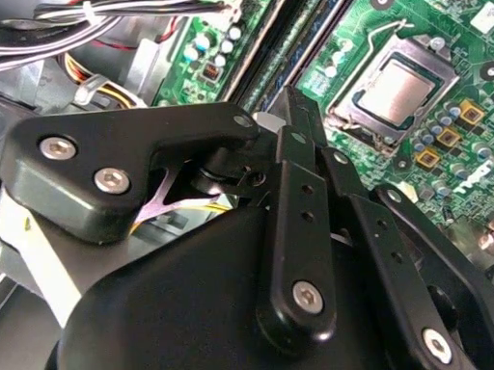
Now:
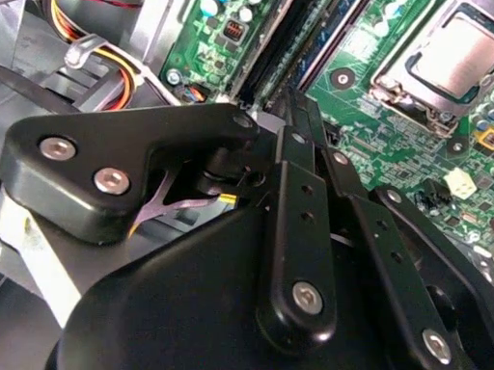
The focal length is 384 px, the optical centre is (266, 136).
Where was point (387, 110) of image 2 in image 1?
[341, 134]
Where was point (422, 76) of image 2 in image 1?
[366, 108]
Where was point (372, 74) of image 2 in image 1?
[327, 106]
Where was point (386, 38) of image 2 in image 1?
[337, 77]
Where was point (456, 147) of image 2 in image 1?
[401, 165]
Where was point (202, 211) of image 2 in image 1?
[190, 217]
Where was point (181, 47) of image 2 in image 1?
[170, 83]
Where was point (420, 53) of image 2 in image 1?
[363, 90]
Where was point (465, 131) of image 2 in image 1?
[407, 151]
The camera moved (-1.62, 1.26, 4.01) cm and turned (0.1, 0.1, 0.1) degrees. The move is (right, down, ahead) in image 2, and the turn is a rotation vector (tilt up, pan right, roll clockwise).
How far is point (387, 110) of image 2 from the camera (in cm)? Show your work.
In image 1: (341, 134)
Lens distortion: small
Without the rotation = (341, 134) rotated by (-0.1, -0.1, -0.1) degrees = (340, 135)
Shift in x = 340 − 387 = -47 px
Pixels from centre = 340 − 266 = 74 px
Depth = (focal length × move right − pixels from centre × move ahead) / shift = (384 × (-1.62) − 74 × 4.01) / (-47) = (-622.08 − 296.74) / (-47) = -918.82 / (-47) = 19.5 cm
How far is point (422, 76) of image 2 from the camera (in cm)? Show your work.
In image 1: (366, 108)
Lens distortion: small
Without the rotation = (366, 108) rotated by (-0.1, -0.1, -0.1) degrees = (365, 109)
Shift in x = 365 − 422 = -57 px
Pixels from centre = 365 − 266 = 99 px
Depth = (focal length × move right − pixels from centre × move ahead) / shift = (384 × (-1.62) − 99 × 4.01) / (-57) = (-622.08 − 396.99) / (-57) = -1019.07 / (-57) = 17.9 cm
